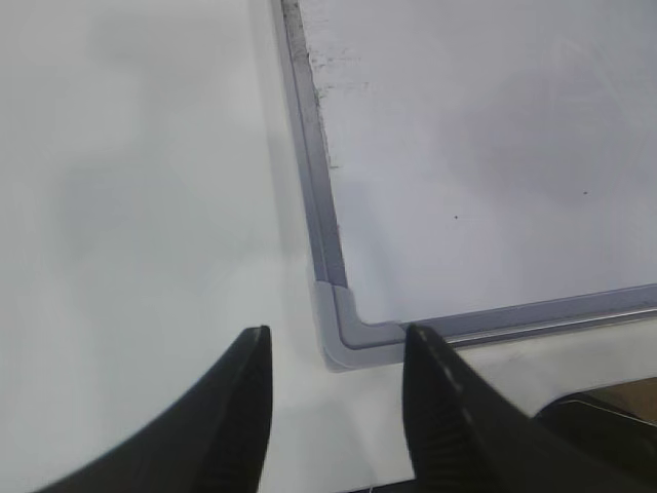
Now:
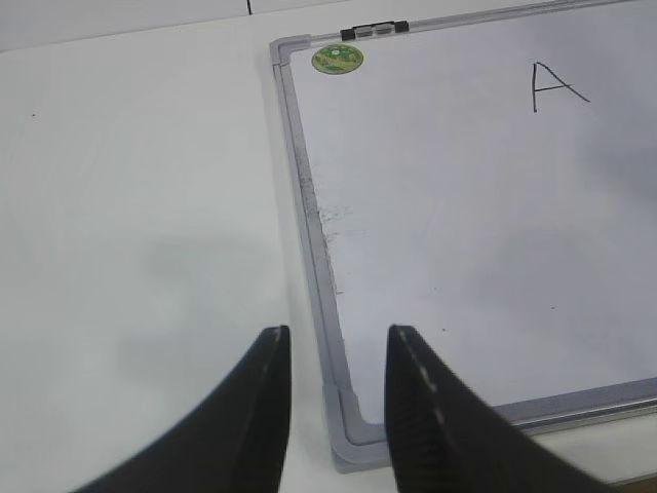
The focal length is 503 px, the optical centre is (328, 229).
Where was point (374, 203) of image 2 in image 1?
[379, 45]
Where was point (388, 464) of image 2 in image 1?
[385, 365]
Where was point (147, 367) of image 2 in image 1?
[107, 251]
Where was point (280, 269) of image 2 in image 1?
[261, 132]
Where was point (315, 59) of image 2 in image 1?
out of view
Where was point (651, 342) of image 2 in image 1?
out of view
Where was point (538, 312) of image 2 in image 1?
[566, 198]
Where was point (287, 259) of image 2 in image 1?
[270, 119]
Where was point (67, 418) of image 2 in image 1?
[19, 309]
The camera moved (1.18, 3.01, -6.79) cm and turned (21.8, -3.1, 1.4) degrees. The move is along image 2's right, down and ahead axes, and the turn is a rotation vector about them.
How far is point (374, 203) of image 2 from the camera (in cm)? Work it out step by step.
Match in image 1: (379, 45)
Lens distortion: small
Without the rotation = (379, 45) rotated by (-21.8, 3.1, -1.4) degrees = (401, 242)
Disparity in y = 242 - 203 = 39 px
Pixels from centre = 242 - 229 = 13 px
Depth = (focal length * move down - pixels from centre * move ahead) / disparity = (503 * 3.01 - 13 * (-6.79)) / 39 = (1514.03 - (-88.27)) / 39 = 1602.3 / 39 = 41.1 cm
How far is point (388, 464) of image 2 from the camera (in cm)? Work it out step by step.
Match in image 1: (385, 365)
Lens distortion: small
Without the rotation = (385, 365) rotated by (-21.8, 3.1, -1.4) degrees = (435, 607)
Disparity in y = 607 - 464 = 143 px
Pixels from centre = 607 - 229 = 378 px
Depth = (focal length * move down - pixels from centre * move ahead) / disparity = (503 * 3.01 - 378 * (-6.79)) / 143 = (1514.03 - (-2566.62)) / 143 = 4080.65 / 143 = 28.5 cm
